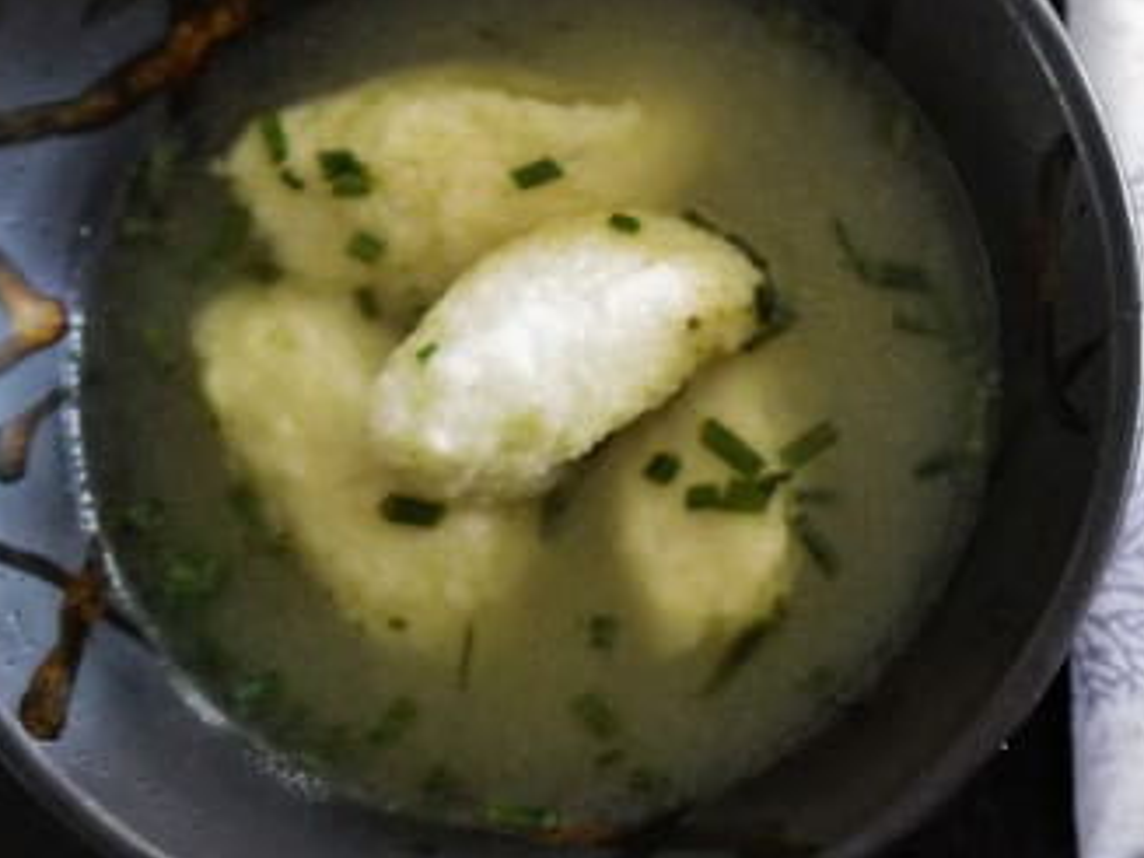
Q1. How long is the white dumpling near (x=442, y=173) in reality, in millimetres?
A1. Estimated 59mm.

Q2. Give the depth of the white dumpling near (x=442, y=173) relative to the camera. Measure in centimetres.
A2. The white dumpling near (x=442, y=173) sits about 41cm away.

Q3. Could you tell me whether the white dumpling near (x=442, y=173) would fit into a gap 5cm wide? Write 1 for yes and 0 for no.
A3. 1

